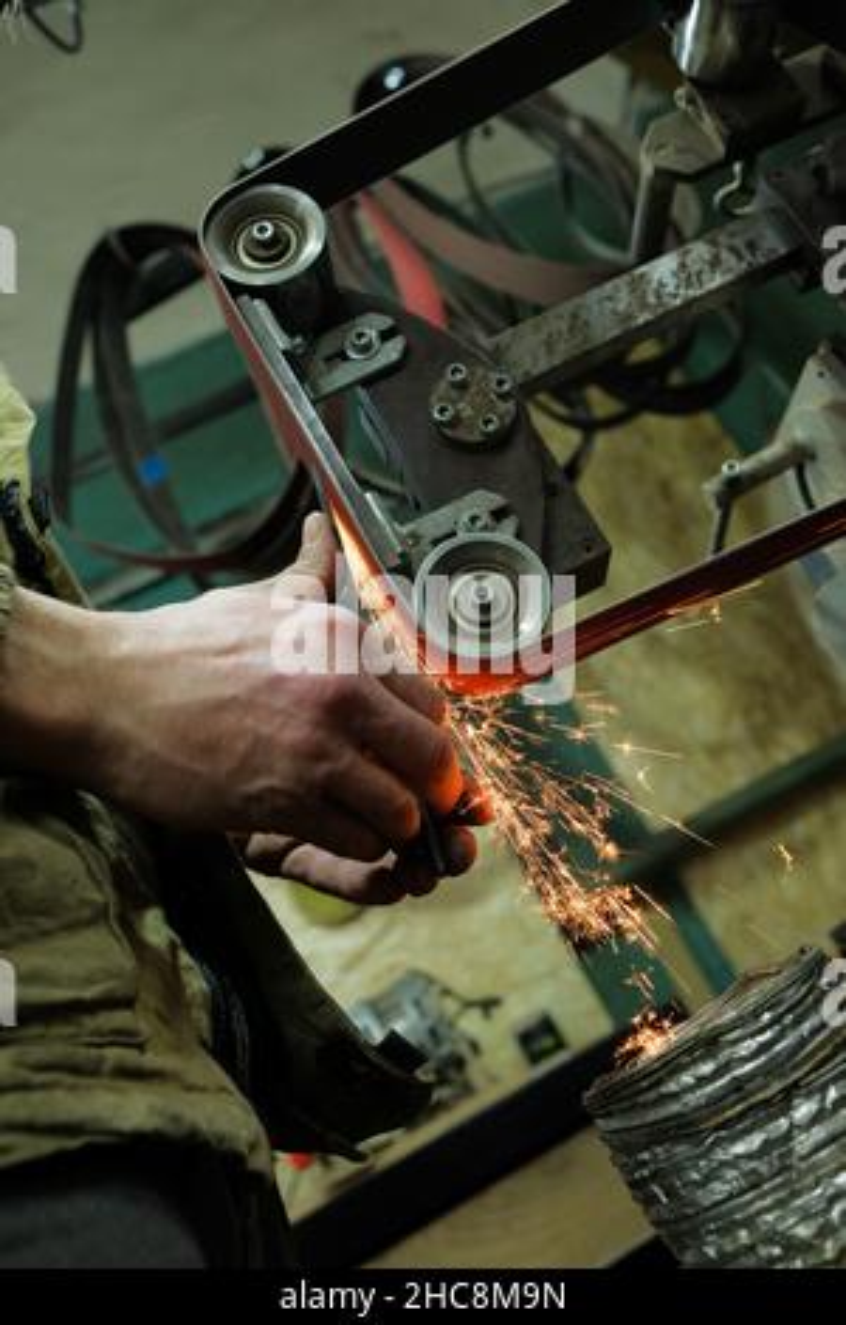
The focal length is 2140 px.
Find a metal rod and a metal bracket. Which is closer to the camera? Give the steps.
Metal rod: pixel (644, 303), depth: about 95.4 cm
Metal bracket: pixel (458, 522), depth: about 86.6 cm
Compare the depths: 86.6 < 95.4
Answer: metal bracket
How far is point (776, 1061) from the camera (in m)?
0.818
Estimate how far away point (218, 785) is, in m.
0.817
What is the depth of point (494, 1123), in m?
1.193
